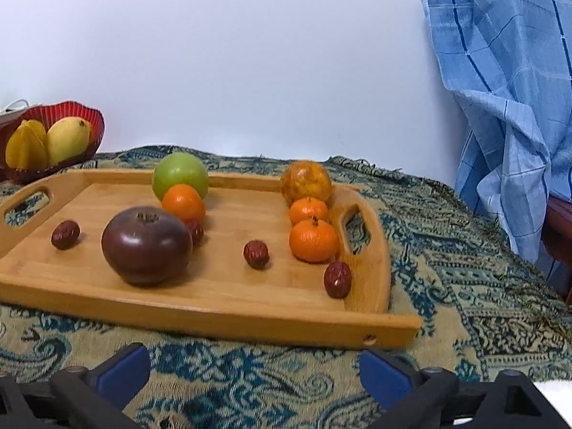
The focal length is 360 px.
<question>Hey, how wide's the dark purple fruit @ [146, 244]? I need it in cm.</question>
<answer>6.3 centimeters</answer>
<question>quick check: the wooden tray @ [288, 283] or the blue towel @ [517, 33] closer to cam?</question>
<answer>the wooden tray</answer>
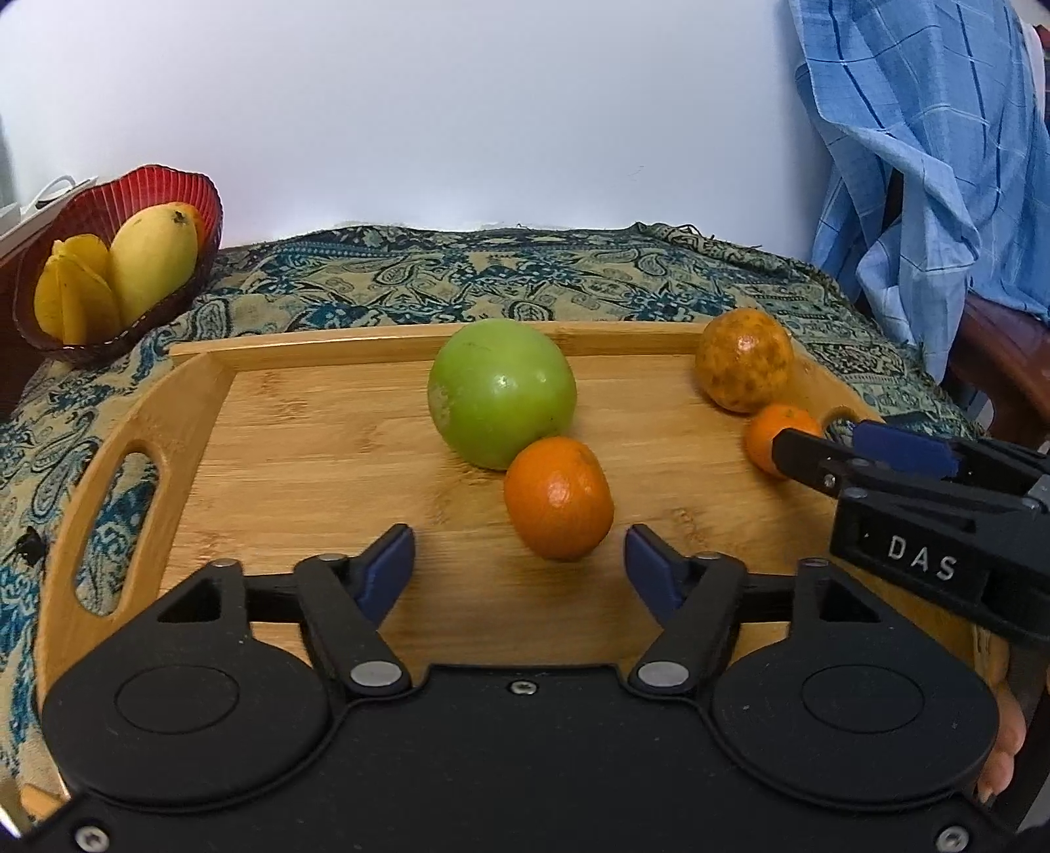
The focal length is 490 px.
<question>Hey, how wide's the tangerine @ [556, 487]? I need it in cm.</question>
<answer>3.5 centimeters</answer>
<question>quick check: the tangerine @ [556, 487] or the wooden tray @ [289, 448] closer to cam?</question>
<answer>the tangerine</answer>
